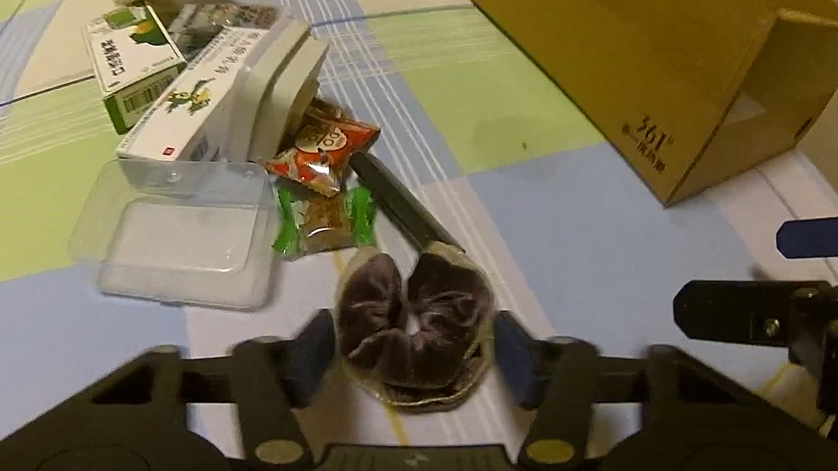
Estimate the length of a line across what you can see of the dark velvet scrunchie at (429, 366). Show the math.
Actual size ≈ 4.6 cm
Opposite edges: (413, 270), (418, 405)
Size in pixels = √((418 - 413)² + (405 - 270)²) = 135 px
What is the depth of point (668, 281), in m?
0.21
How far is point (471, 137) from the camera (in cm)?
25.7
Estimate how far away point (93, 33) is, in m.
0.25
